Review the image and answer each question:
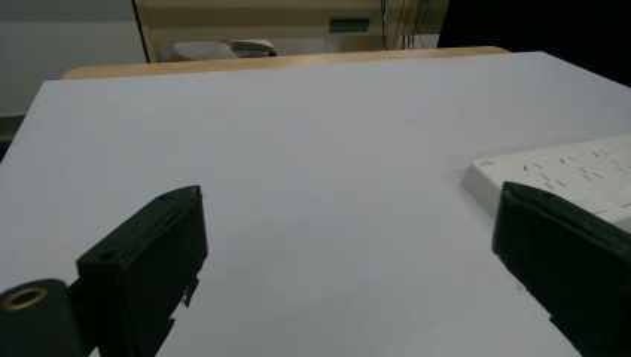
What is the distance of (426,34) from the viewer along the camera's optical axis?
1.644 metres

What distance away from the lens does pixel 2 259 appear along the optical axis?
0.630ft

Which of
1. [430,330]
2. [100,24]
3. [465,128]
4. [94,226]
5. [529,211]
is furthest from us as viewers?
[100,24]

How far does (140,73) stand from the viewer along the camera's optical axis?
44.4 centimetres

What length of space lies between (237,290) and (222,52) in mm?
1862

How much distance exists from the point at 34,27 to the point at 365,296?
4.764ft

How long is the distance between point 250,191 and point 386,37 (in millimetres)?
1680

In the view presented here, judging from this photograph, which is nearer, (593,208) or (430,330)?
(430,330)

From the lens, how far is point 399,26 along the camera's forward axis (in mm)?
1639

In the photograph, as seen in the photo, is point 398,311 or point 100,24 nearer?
point 398,311

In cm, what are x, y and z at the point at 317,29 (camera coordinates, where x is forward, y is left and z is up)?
(154.8, -0.9, 72.0)

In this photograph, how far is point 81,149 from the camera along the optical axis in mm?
279

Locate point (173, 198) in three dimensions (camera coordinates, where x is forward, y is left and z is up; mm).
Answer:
(84, 37, -5)

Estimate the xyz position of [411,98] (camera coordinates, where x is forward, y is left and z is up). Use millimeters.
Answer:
(409, -121, 101)

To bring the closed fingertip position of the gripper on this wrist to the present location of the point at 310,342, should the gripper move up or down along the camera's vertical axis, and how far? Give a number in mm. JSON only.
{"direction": "down", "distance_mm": 79}

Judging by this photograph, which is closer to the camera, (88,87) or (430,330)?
(430,330)

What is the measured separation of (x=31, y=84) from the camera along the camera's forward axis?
45.95 inches

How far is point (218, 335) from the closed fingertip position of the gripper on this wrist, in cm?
11.0

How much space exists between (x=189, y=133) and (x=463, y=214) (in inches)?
10.04

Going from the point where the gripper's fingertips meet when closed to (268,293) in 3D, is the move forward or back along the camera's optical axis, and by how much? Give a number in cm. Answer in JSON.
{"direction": "forward", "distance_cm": 7.5}

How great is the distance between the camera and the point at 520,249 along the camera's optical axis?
8.0 cm

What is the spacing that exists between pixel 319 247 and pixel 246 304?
60 mm

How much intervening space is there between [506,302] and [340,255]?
105 mm

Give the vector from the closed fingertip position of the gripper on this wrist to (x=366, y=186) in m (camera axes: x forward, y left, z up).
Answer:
(0.157, -0.033, 0.001)

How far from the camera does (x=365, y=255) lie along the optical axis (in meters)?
0.215

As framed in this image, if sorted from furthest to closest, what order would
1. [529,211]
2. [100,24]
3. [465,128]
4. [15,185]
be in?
[100,24], [465,128], [15,185], [529,211]

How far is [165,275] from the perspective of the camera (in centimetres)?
7.2
